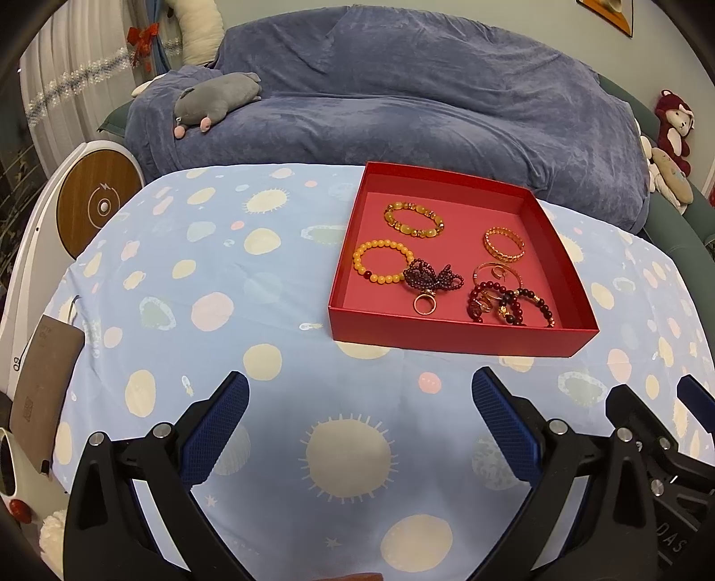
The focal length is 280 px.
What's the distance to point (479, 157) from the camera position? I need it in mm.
Roughly 717 mm from the viewpoint.

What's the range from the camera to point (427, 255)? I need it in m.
Close to 0.30 m.

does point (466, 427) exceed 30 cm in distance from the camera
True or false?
false

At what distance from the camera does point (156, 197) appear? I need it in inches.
I'd estimate 16 in.

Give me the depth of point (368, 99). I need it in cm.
Roughly 89 cm from the viewpoint.

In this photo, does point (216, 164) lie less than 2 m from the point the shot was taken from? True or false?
true

